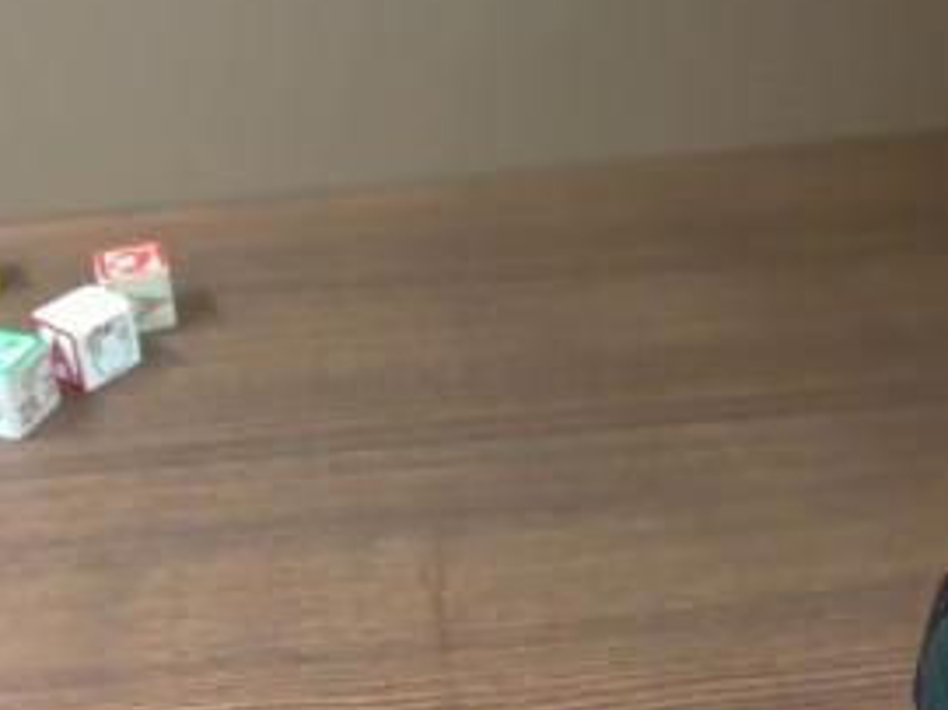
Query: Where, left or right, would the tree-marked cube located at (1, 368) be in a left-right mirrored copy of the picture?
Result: right
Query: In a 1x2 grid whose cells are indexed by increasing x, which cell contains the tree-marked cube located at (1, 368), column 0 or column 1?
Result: column 0
